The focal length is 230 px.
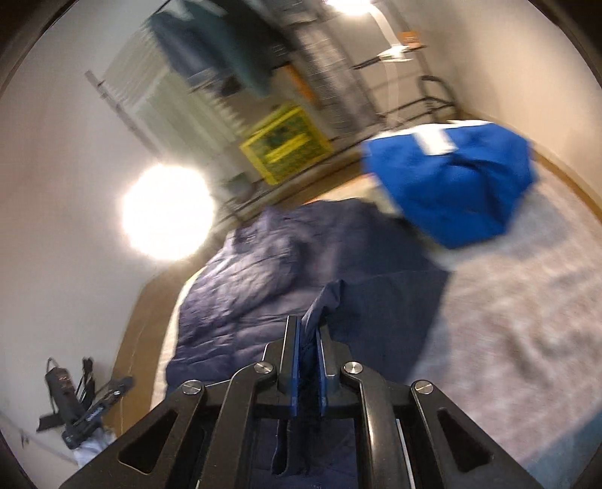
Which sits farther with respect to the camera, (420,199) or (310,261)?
(310,261)

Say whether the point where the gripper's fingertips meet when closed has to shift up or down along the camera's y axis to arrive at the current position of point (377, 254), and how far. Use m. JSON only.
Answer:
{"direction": "up", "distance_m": 0.042}

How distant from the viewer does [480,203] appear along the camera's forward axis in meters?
0.284

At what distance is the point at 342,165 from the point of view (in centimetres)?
126.5

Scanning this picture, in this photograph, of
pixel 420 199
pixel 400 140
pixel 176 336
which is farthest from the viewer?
pixel 176 336

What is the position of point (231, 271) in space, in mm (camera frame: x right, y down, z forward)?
(-189, 37, 610)

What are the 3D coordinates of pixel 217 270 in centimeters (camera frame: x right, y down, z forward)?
(-25.9, 3.8, 68.2)

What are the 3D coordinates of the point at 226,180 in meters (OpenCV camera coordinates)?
(-0.440, -0.452, 1.249)

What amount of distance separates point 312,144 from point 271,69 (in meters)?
0.441

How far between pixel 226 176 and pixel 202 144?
0.250m

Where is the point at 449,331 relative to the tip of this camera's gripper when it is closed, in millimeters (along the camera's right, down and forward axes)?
(194, 60, 121)

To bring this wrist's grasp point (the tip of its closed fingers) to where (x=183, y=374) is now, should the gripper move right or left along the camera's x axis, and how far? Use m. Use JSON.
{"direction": "left", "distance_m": 0.285}

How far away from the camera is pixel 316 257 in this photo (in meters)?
0.438

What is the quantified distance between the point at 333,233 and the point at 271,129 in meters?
0.784

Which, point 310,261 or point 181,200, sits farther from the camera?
point 181,200

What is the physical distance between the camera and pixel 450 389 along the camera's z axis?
0.202m

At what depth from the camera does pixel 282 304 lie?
16.52 inches

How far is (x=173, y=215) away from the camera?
0.810m

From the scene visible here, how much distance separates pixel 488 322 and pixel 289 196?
4.281 feet

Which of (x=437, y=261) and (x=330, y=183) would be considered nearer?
(x=437, y=261)

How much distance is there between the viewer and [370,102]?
81.5 centimetres

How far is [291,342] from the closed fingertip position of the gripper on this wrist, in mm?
33

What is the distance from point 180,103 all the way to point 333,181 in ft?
3.106

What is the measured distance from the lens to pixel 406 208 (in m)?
0.333

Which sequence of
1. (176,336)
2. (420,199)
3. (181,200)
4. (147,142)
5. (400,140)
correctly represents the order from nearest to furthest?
(420,199) → (400,140) → (176,336) → (181,200) → (147,142)

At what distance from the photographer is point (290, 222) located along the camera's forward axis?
22.52 inches

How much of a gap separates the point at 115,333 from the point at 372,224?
2.869 metres
